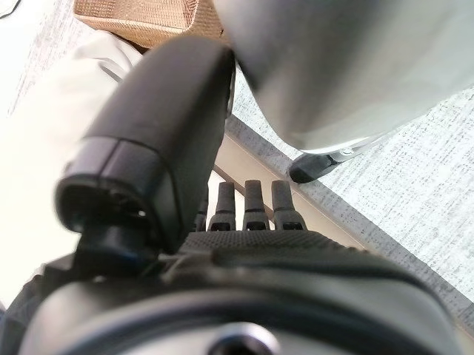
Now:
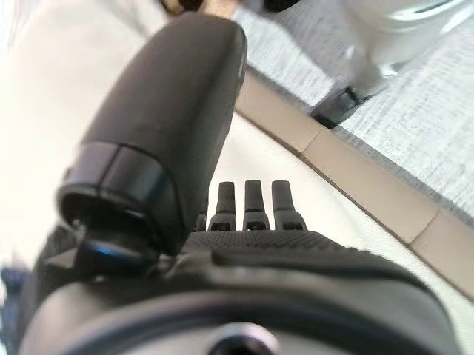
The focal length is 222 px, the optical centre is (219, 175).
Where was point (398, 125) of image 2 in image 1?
[373, 186]
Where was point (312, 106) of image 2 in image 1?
[293, 160]
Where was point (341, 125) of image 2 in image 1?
[321, 181]
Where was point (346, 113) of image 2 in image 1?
[325, 170]
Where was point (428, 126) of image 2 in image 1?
[401, 189]
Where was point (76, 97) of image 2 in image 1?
[68, 150]
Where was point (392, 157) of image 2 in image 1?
[368, 215]
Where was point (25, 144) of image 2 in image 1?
[12, 191]
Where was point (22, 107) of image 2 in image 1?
[15, 155]
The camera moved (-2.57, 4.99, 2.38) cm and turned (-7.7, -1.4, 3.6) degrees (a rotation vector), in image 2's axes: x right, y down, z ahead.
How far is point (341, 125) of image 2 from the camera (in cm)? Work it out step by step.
In image 1: (321, 181)
Lens distortion: small
Without the rotation = (321, 181) rotated by (7.7, 1.4, -3.6) degrees = (328, 144)
Parallax in y = 144 − 125 = 19 px
Pixels from centre = 144 − 175 = -31 px
Depth = (focal length × move down − pixels from centre × move ahead) / parallax = (222 × 4.99 − (-31) × 2.38) / 19 = (1107.78 − (-73.78)) / 19 = 1181.56 / 19 = 62.2 cm
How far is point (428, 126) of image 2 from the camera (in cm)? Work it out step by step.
In image 1: (401, 189)
Lens distortion: small
Without the rotation = (401, 189) rotated by (7.7, 1.4, -3.6) degrees = (411, 147)
Parallax in y = 147 − 126 = 21 px
Pixels from centre = 147 − 175 = -28 px
Depth = (focal length × move down − pixels from centre × move ahead) / parallax = (222 × 4.99 − (-28) × 2.38) / 21 = (1107.78 − (-66.64)) / 21 = 1174.42 / 21 = 55.9 cm
